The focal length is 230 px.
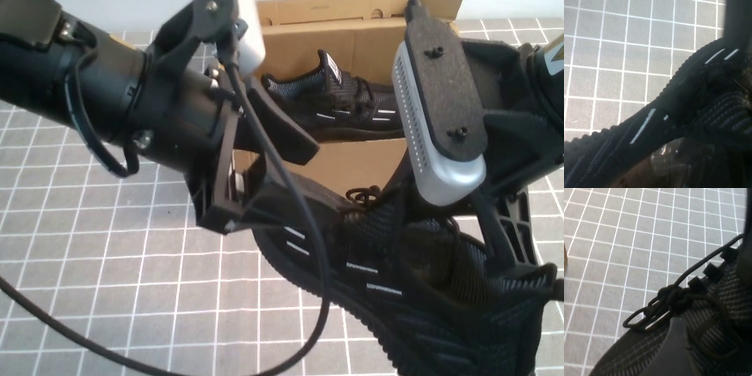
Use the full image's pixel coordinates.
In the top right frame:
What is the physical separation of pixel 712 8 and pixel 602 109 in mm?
263

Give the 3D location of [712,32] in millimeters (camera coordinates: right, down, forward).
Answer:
(95, -108, 416)

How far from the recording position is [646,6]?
0.403 metres

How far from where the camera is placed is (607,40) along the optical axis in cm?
37.7

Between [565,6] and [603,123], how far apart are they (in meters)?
0.196

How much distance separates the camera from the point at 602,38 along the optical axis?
37.7 cm

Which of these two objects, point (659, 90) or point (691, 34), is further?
point (691, 34)

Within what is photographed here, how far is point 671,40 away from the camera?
39.9 cm

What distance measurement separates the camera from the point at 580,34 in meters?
0.371

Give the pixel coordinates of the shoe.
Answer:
(653,118)

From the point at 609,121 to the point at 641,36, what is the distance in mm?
149

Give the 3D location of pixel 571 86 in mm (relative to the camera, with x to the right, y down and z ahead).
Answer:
(-128, -11, 353)

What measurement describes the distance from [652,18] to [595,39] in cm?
10.2

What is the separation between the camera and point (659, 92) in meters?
0.377

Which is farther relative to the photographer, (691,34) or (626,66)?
(691,34)

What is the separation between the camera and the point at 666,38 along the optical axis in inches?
15.66

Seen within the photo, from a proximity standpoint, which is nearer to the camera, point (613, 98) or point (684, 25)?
point (613, 98)

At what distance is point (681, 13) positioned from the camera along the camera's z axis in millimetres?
413
